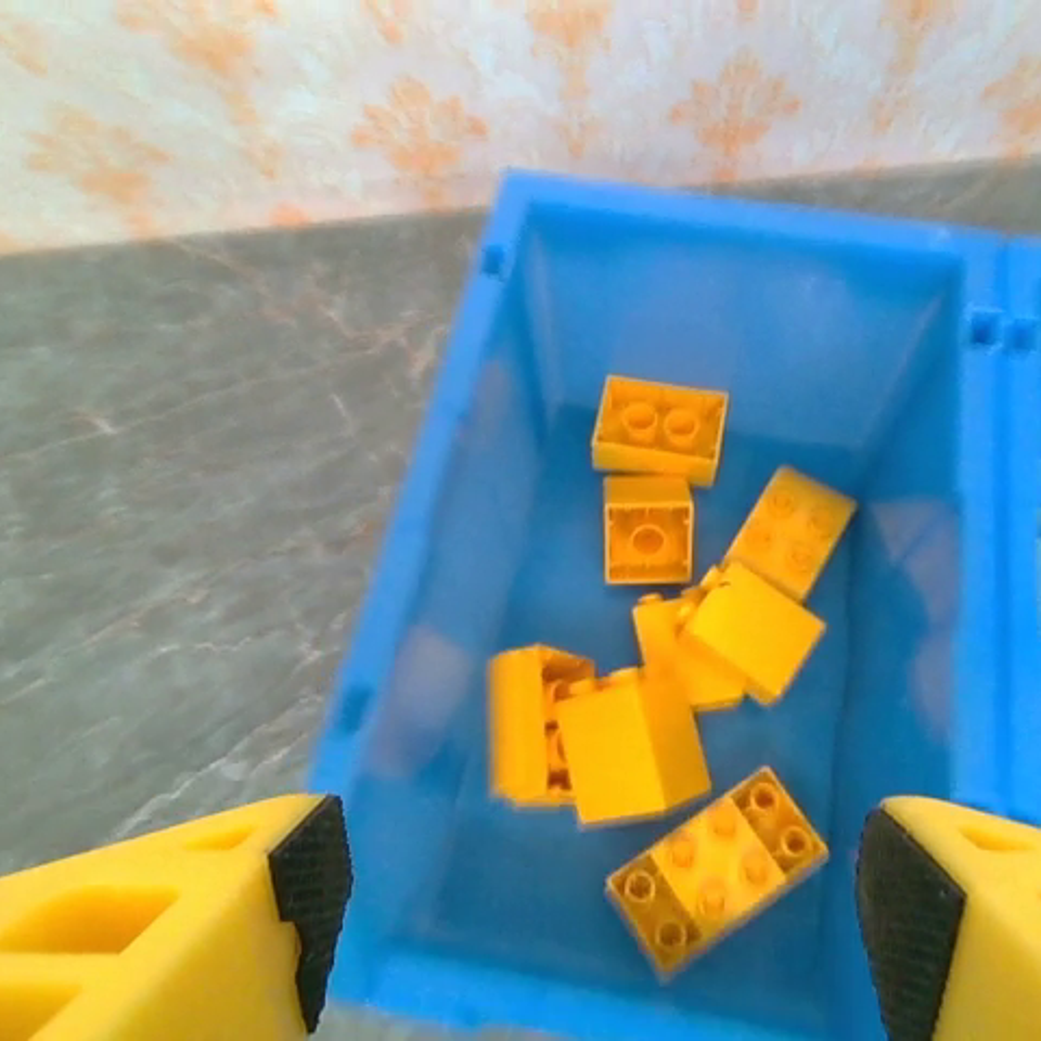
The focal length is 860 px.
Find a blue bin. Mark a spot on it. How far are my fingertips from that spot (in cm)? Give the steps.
Where the fingertips would meet: at (603, 838), depth ≈ 9.4 cm
Blue bin: at (851, 330), depth ≈ 28.2 cm
Ahead = object depth − fingertip depth = 28.2 − 9.4 = 18.8 cm
Right of the fingertips ≈ 8.5 cm
Down from the fingertips ≈ -9.8 cm
Straight-line distance = √(ahead² + right² + down²) = √(18.8² + 8.5² + (-9.8)²) = 22.8 cm
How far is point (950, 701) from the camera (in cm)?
19.9
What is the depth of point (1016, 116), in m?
0.40
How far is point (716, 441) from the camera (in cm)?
32.2
